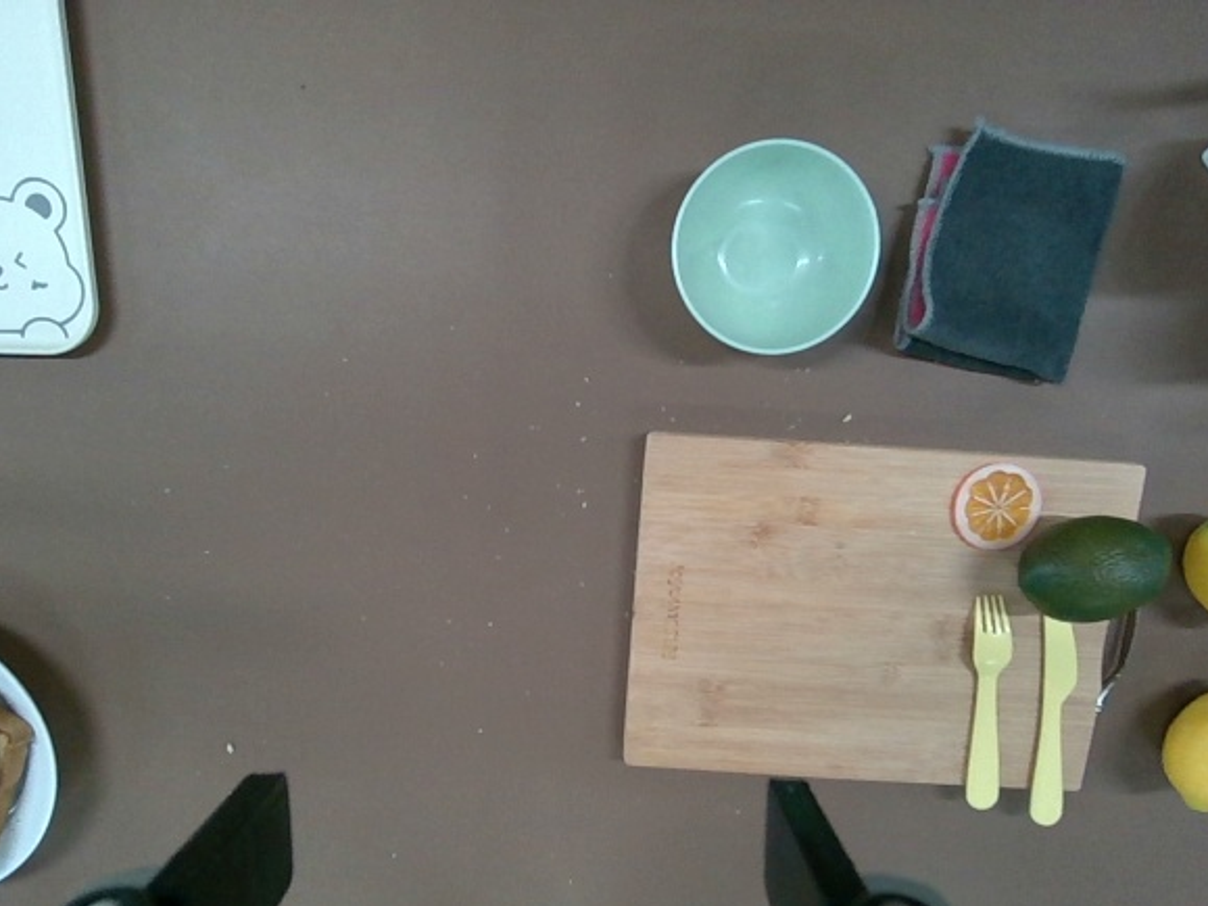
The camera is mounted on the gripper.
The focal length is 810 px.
**Question:** Would a gripper entering from the left border of the photo reach the cutting board located at (x=808, y=583) sooner than one entering from the right border?
**Answer:** no

**Question:** Someone facing the camera is told to glance toward the cutting board located at (x=808, y=583). With 12 o'clock straight ahead, should they glance nearer 3 o'clock or 9 o'clock?
**Answer:** 9 o'clock

